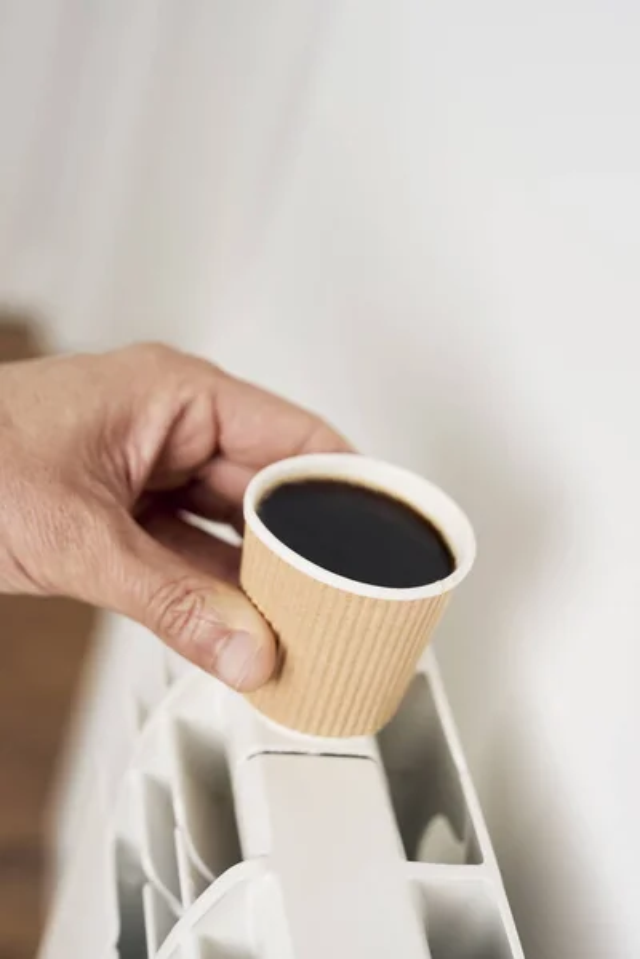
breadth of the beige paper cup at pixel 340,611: 2 inches
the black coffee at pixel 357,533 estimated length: 2 inches
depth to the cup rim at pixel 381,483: 18 inches
